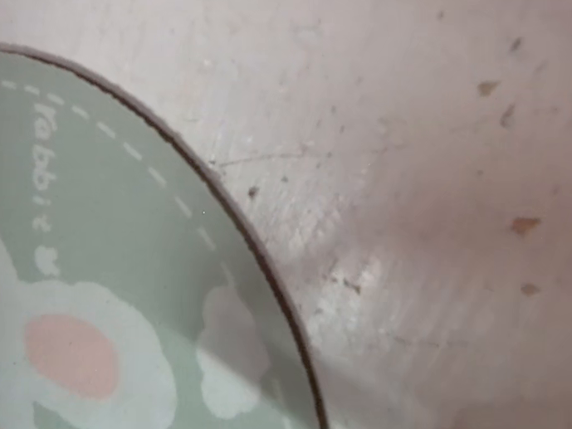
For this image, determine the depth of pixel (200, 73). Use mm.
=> 107
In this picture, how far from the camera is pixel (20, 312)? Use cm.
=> 15.0
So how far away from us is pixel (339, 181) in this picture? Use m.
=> 0.101
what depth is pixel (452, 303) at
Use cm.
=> 9.8
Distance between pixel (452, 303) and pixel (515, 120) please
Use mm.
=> 30
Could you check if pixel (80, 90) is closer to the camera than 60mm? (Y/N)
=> N
